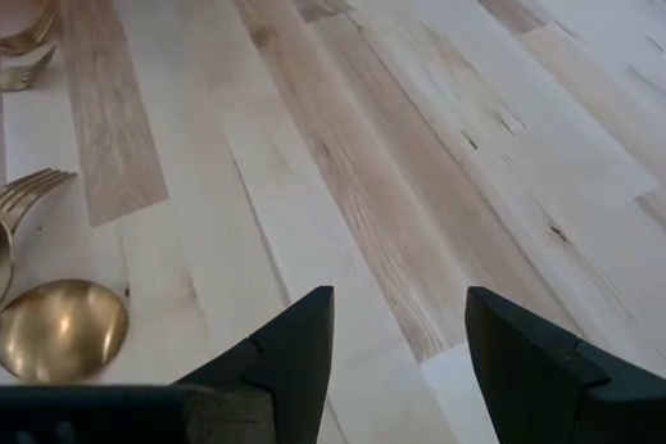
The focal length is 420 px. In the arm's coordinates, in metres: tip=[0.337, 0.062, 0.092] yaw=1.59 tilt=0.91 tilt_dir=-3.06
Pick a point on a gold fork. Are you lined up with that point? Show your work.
Gold fork: pixel (14, 78)
Where the gripper would land if lowered straight down: (406, 381)
Error right in the picture ≈ -0.274 m
Error up in the picture ≈ 0.210 m
Picture right, in the arm's axes = (cos(yaw), sin(yaw)) = (cos(1.59), sin(1.59)) = (-0.019, 1.000)
Picture up, in the arm's axes = (-sin(yaw), cos(yaw)) = (-1.000, -0.019)
Move = error right · picture right + error up · picture up = -0.274 · (-0.019, 1.000) + 0.210 · (-1.000, -0.019) = (-0.205, -0.278) m
Target = tip + move = (0.337, 0.062) + (-0.205, -0.278) = (0.132, -0.216) m
Length of the move = √((-0.205)² + (-0.278)²) = 0.345 m
Lined up (within 0.02 m)? 0.345 ≥ 0.02, so no
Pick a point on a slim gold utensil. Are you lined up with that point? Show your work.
Slim gold utensil: pixel (57, 333)
Where the gripper would land if lowered straight down: (406, 381)
Error right in the picture ≈ -0.166 m
Error up in the picture ≈ 0.020 m
Picture right, in the arm's axes = (cos(yaw), sin(yaw)) = (cos(1.59), sin(1.59)) = (-0.019, 1.000)
Picture up, in the arm's axes = (-sin(yaw), cos(yaw)) = (-1.000, -0.019)
Move = error right · picture right + error up · picture up = -0.166 · (-0.019, 1.000) + 0.020 · (-1.000, -0.019) = (-0.017, -0.166) m
Target = tip + move = (0.337, 0.062) + (-0.017, -0.166) = (0.320, -0.104) m
Length of the move = √((-0.017)² + (-0.166)²) = 0.167 m
Lined up (within 0.02 m)? 0.167 ≥ 0.02, so no
